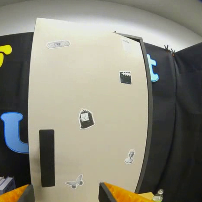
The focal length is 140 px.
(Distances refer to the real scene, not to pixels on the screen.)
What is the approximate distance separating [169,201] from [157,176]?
342 millimetres

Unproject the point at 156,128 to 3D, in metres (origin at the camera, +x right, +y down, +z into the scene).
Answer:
(0.469, 0.236, 1.092)

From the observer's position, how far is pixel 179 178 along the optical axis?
36.69 inches

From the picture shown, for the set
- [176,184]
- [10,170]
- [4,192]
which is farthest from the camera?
[176,184]

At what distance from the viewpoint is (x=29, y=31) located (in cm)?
94.2

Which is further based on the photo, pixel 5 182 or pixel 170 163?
pixel 170 163

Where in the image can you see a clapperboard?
[125,78]

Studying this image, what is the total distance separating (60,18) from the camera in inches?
40.78

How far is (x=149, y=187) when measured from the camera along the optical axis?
1.04m

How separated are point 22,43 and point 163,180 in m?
1.77

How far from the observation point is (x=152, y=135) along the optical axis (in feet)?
3.52

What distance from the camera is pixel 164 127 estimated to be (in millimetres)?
1116

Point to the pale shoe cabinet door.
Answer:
(87,128)

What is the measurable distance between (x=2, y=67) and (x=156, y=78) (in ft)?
3.90

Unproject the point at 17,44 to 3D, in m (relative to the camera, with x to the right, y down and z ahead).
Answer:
(-0.570, -0.517, 0.855)

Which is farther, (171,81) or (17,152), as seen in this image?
(171,81)

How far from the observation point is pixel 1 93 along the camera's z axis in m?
0.78

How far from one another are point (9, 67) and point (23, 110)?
377mm

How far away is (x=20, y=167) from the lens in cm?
72.2

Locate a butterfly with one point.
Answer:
[75, 182]
